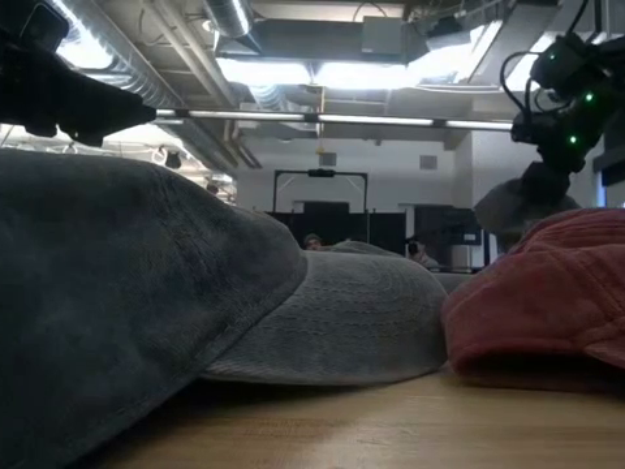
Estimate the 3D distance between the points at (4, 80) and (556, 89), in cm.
61.0
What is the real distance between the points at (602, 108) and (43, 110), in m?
0.596
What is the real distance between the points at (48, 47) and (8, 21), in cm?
4.3
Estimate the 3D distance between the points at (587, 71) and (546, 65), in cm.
5.7
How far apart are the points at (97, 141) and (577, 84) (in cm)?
59.1
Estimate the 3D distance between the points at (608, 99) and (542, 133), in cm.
9.5
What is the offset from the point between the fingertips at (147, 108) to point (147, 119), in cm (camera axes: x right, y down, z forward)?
-0.8, 0.5, 1.5
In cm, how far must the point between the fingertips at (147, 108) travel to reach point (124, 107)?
2.6
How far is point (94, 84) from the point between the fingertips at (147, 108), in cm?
4.5
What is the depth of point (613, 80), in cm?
52.8
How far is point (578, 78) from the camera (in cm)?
56.2
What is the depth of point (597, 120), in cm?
54.9
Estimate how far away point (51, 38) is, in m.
0.385
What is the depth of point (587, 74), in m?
0.549
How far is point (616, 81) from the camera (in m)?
0.526
